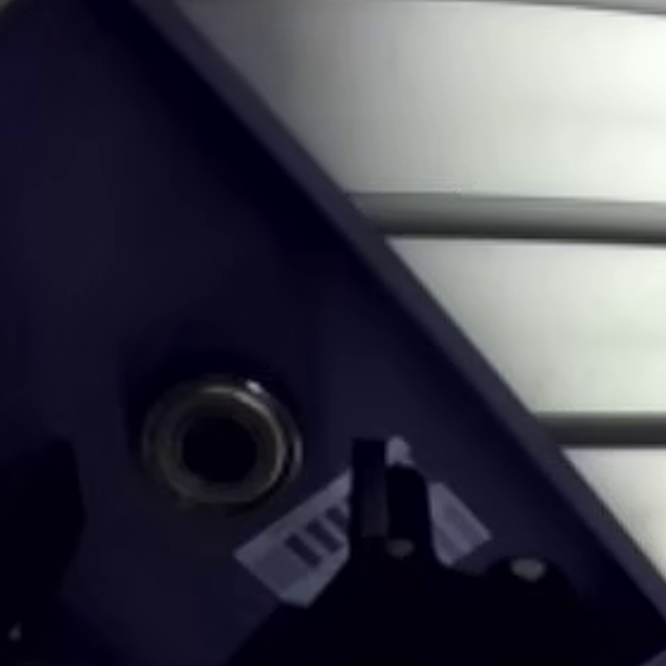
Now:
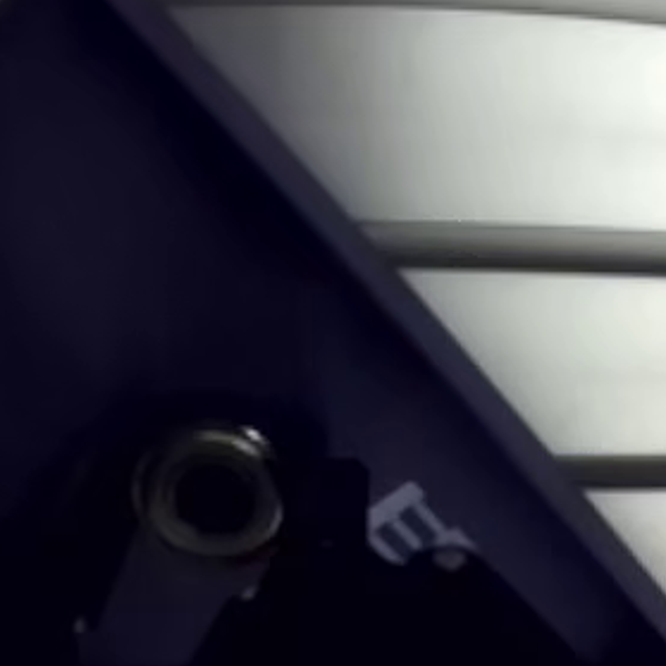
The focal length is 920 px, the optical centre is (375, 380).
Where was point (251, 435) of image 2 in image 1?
[252, 388]
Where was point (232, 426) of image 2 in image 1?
[234, 379]
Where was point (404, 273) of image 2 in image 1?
[392, 242]
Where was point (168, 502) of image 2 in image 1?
[175, 454]
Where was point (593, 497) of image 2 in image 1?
[570, 455]
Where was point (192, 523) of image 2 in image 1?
[198, 475]
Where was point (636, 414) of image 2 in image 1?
[613, 374]
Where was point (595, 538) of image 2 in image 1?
[575, 485]
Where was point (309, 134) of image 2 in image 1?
[308, 113]
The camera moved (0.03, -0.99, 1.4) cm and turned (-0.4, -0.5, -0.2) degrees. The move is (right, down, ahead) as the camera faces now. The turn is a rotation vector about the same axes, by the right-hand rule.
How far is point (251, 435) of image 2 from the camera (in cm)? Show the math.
Match in image 1: (252, 388)
Lens distortion: small
With the camera's turn undone = (252, 388) rotated by (0.4, 0.5, 0.2) degrees = (260, 381)
Disparity in y = 381 - 435 = -54 px
Pixels from centre = 381 - 380 = 1 px
Depth = (focal length * move down - pixels from centre * move ahead) / disparity = (920 * (-0.99) - 1 * 1.4) / (-54) = (-910.8 - 1.4) / (-54) = -912.2 / (-54) = 16.9 cm
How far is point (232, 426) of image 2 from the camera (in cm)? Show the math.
Match in image 1: (234, 379)
Lens distortion: small
With the camera's turn undone = (234, 379) rotated by (0.4, 0.5, 0.2) degrees = (242, 372)
Disparity in y = 372 - 426 = -54 px
Pixels from centre = 372 - 380 = -8 px
Depth = (focal length * move down - pixels from centre * move ahead) / disparity = (920 * (-0.99) - (-8) * 1.4) / (-54) = (-910.8 - (-11.2)) / (-54) = -899.6 / (-54) = 16.7 cm
